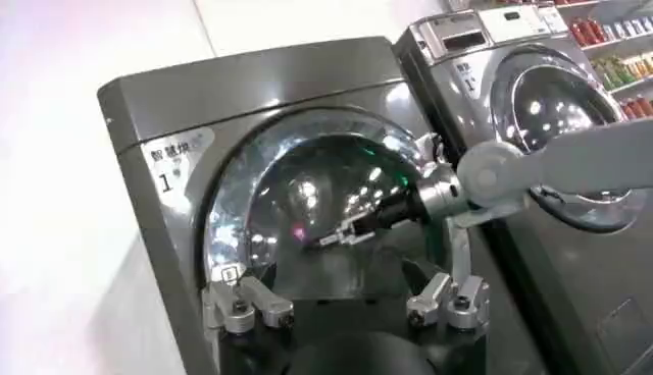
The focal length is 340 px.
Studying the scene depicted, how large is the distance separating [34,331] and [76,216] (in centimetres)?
37.7

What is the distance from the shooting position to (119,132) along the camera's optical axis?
0.59m

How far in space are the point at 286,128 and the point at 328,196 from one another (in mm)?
157

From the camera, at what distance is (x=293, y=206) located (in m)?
0.66

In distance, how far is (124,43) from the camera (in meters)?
1.46

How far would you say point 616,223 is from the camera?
89.9cm

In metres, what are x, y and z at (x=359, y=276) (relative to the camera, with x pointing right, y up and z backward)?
(0.063, -0.166, -0.660)

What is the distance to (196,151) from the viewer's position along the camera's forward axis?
60.0 centimetres

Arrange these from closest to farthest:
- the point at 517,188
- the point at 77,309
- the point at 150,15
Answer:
the point at 517,188
the point at 77,309
the point at 150,15

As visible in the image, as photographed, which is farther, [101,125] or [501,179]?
[101,125]

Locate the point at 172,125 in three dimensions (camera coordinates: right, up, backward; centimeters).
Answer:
(-27.6, 11.8, -59.9)

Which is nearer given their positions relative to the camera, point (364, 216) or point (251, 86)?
point (364, 216)

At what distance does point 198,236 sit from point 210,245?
3.4 cm

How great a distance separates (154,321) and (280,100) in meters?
0.95

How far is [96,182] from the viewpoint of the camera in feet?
4.09

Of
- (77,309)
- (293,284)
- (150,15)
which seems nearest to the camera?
(293,284)

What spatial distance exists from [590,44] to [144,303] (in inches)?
114.00

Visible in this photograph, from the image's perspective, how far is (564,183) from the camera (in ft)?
1.36

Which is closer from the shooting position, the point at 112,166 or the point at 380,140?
the point at 380,140

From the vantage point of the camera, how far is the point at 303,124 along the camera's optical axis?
2.156 feet

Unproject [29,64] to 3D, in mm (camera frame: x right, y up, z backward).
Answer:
(-1152, 491, -1294)

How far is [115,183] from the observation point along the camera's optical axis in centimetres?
126.9

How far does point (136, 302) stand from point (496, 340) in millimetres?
1129
